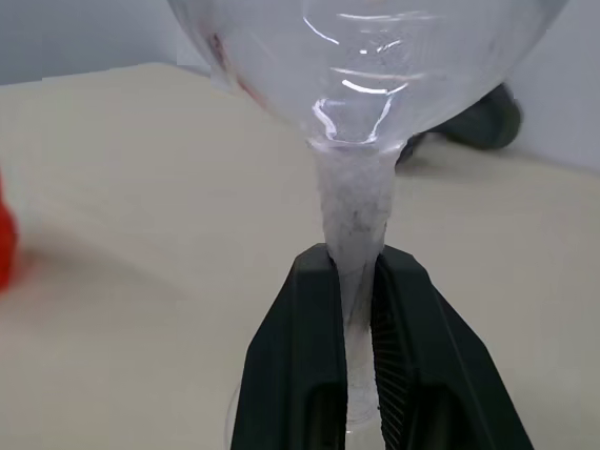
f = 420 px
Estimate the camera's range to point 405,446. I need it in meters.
0.066 meters
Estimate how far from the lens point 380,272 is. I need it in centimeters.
8.2 centimeters
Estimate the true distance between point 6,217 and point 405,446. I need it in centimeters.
26.5 centimeters
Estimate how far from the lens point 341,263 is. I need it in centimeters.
8.3 centimeters
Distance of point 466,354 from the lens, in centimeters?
6.4 centimeters
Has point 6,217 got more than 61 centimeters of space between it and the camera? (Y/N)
N
